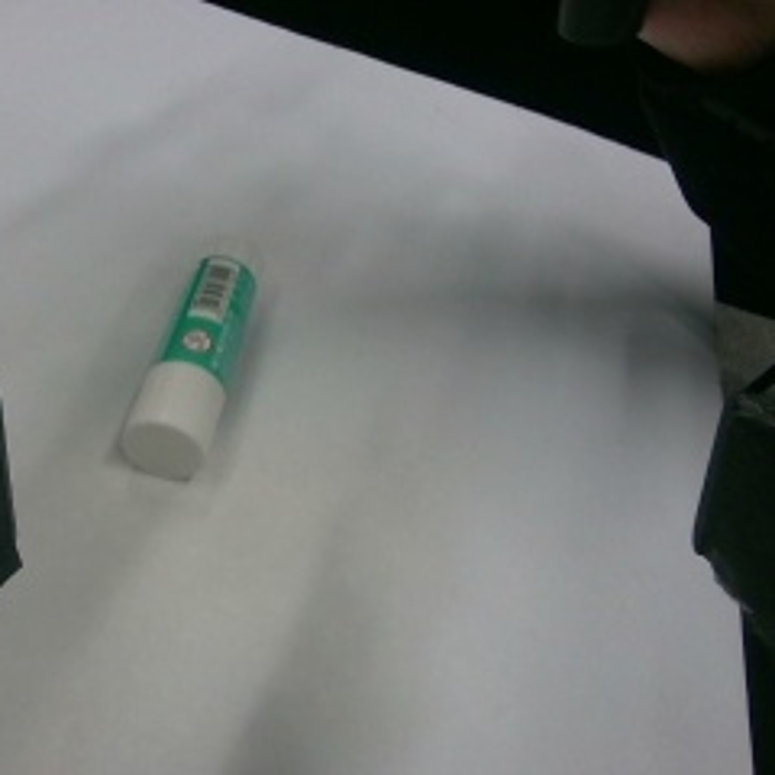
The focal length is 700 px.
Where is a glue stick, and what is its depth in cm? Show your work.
Position in the image: (192, 366)
Endpoints: (160, 355), (231, 379)
Span in pixels = sqrt((231 - 160)^2 + (379 - 355)^2) = 75 px
True span ≈ 2.3 cm
Distance from the camera = focal length * true span / span in pixels = 700 * 2.3 / 75 = 21.5 cm
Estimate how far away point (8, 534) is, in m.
0.085
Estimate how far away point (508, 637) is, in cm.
19.9
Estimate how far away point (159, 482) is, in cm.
21.3
